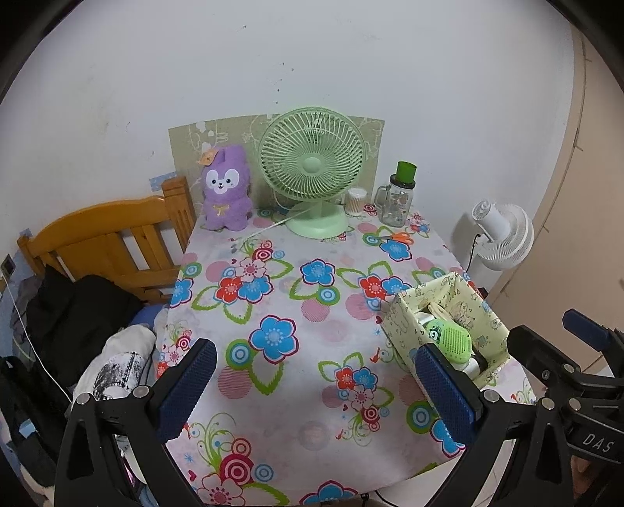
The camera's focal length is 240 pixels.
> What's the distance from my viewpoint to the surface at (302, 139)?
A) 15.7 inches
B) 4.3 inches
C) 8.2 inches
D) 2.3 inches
A
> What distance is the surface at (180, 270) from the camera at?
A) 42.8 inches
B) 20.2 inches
B
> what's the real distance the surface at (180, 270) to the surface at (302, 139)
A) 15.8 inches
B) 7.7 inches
A
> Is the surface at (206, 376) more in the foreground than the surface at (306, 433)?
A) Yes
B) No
A
